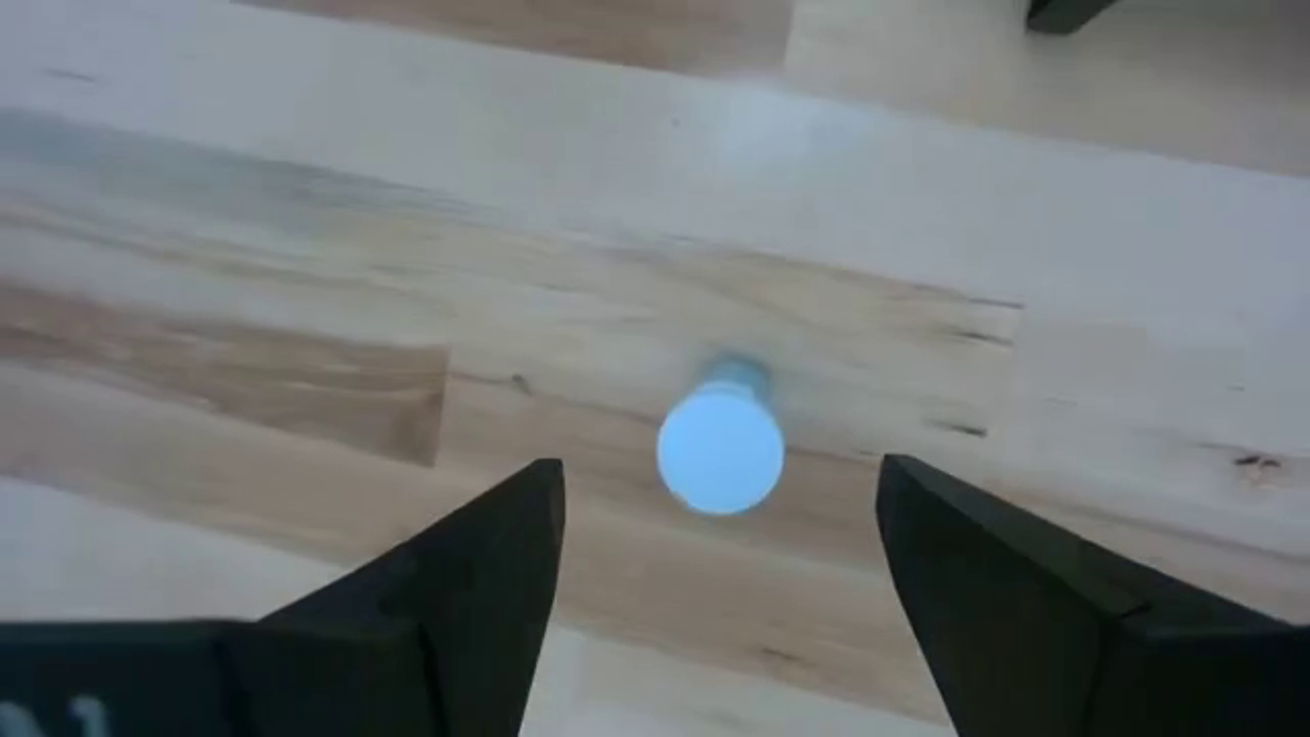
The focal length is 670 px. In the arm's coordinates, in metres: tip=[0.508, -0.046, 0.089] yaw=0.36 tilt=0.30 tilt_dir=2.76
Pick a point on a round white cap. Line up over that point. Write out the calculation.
Round white cap: at (721, 451)
Spot straight below the gripper: (745, 448)
Gap right in the picture ≈ -0.004 m
Gap up in the picture ≈ 0.000 m
Picture right, in the arm's axes = (cos(yaw), sin(yaw)) = (cos(0.36), sin(0.36)) = (0.936, 0.352)
Picture up, in the arm's axes = (-sin(yaw), cos(yaw)) = (-0.352, 0.936)
Move = gap right · picture right + gap up · picture up = -0.004 · (0.936, 0.352) + 0.000 · (-0.352, 0.936) = (-0.004, -0.001) m
Target = tip + move = (0.508, -0.046) + (-0.004, -0.001) = (0.504, -0.047) m
Length of the move = √((-0.004)² + (-0.001)²) = 0.004 m
Lined up to begin with (within 0.02 m)? 0.004 < 0.02, so yes
